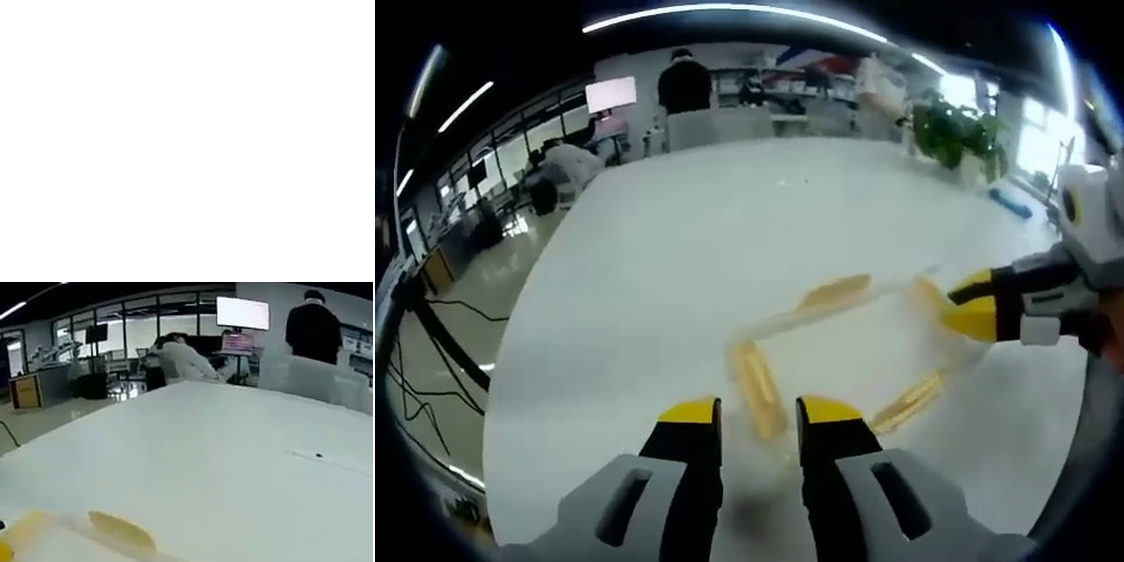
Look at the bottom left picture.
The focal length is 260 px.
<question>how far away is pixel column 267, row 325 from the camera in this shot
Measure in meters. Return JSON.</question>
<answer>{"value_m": 2.630}</answer>
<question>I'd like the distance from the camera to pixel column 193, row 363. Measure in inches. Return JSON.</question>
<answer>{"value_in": 82.0}</answer>
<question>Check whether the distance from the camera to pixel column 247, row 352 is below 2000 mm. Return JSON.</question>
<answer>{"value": false}</answer>
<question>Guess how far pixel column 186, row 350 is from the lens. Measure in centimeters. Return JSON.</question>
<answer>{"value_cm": 206.2}</answer>
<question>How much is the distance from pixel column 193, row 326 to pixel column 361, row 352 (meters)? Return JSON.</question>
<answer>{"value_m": 3.028}</answer>
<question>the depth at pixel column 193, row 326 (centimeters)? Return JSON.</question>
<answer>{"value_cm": 484.2}</answer>
